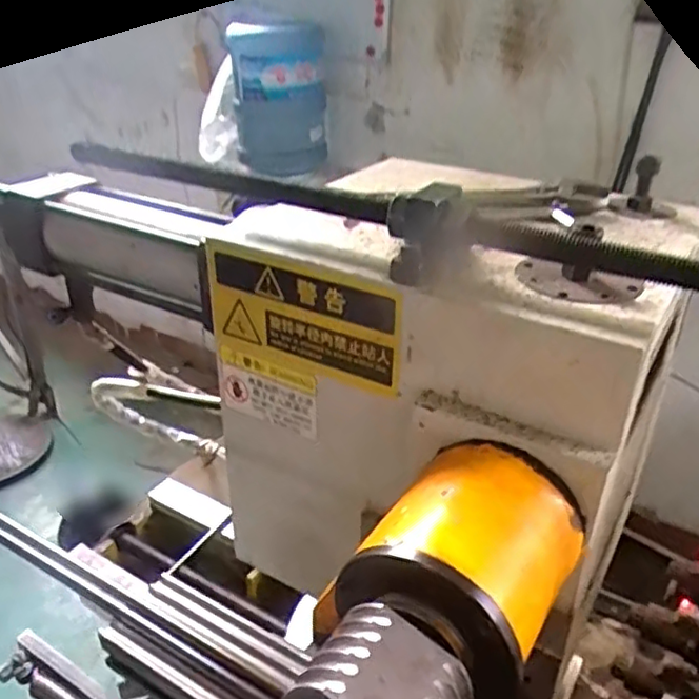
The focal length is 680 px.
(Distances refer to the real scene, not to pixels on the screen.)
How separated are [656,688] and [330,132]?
53.38 inches

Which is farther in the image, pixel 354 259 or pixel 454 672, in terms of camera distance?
pixel 354 259

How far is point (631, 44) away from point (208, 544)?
128.4 centimetres

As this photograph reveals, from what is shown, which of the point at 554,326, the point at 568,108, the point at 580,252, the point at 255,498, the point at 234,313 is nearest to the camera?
the point at 554,326

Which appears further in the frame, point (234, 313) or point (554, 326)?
point (234, 313)

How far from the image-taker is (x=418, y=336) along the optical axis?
0.53 meters

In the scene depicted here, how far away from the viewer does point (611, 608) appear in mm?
1480

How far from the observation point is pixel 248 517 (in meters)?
0.78

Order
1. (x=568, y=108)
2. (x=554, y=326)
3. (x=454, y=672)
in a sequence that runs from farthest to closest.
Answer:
(x=568, y=108)
(x=554, y=326)
(x=454, y=672)

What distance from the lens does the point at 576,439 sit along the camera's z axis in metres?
0.48

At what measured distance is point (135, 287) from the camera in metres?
0.80

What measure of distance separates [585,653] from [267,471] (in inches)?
38.52

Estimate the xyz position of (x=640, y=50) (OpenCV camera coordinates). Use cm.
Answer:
(58.3, -59.9, 135.8)

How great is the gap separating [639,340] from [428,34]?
51.13 inches

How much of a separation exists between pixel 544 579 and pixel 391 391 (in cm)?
19.4

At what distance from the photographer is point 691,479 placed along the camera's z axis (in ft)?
5.86

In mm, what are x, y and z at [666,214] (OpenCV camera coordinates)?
(310, -132, 662)

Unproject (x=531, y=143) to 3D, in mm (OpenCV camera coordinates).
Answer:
(427, -483, 1594)

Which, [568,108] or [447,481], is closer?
[447,481]

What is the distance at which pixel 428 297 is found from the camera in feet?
1.68

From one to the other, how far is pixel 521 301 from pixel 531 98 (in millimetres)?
1210

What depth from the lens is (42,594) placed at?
1.77 metres

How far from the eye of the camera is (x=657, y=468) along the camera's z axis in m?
1.79
